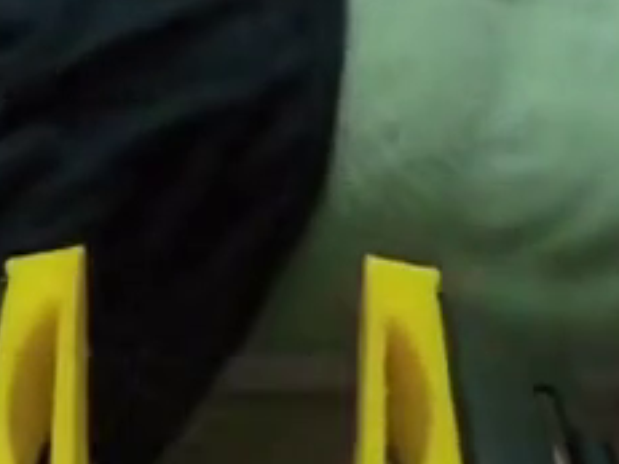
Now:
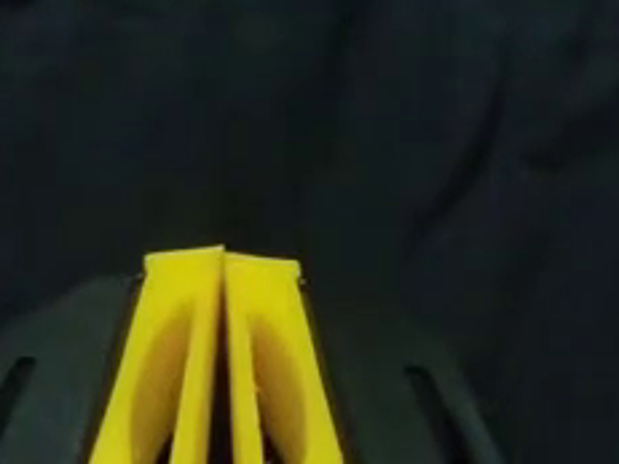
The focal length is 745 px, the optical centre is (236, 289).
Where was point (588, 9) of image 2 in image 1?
[71, 43]
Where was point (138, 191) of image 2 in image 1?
out of view
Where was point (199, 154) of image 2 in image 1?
out of view
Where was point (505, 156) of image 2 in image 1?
out of view
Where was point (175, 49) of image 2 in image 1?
out of view
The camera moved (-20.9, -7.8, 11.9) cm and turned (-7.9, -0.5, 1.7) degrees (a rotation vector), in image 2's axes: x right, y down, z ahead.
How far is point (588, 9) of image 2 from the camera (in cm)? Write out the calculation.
Match in image 1: (71, 43)
Lens distortion: too large to triangulate
Estimated depth ≈ 23.2 cm
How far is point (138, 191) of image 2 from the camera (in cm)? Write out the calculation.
Match in image 1: out of view, so can't triangulate
Estimated depth ≈ 21.9 cm
